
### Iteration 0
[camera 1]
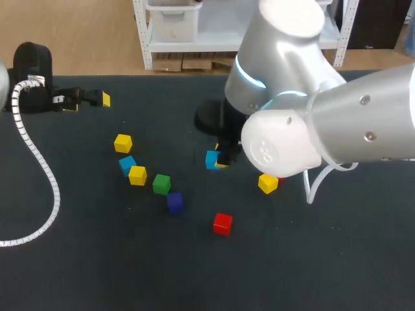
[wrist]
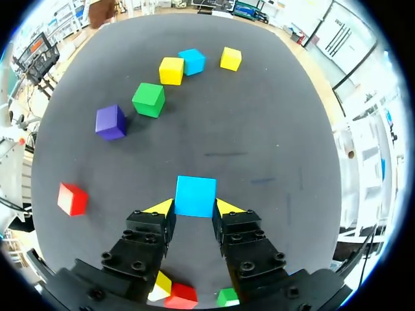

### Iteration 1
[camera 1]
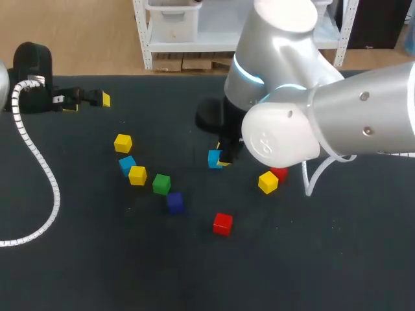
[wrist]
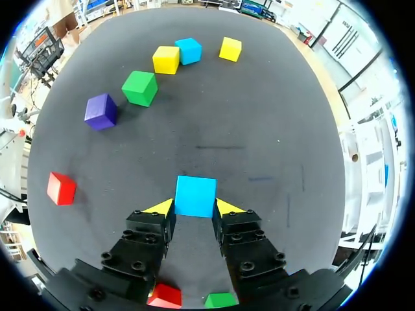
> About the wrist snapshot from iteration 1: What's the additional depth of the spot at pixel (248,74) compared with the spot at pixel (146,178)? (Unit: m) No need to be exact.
0.05 meters.
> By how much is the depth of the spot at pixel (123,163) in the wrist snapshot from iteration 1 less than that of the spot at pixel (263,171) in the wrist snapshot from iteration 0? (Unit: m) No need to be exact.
0.03 meters.
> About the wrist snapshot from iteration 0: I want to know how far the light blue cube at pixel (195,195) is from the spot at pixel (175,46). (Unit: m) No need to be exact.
0.27 meters.
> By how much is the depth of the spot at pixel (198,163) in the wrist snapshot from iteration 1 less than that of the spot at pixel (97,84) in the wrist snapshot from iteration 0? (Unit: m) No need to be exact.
0.03 meters.
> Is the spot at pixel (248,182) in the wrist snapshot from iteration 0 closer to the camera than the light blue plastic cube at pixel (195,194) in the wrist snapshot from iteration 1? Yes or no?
No.
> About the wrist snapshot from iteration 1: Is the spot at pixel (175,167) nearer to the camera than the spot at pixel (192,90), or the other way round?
The spot at pixel (175,167).
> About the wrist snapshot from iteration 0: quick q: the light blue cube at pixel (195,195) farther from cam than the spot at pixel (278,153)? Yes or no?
No.
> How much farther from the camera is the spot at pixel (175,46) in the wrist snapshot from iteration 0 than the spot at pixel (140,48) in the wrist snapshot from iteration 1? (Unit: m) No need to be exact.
0.03 meters.
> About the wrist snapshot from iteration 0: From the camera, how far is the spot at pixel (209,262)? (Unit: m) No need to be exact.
0.12 meters.
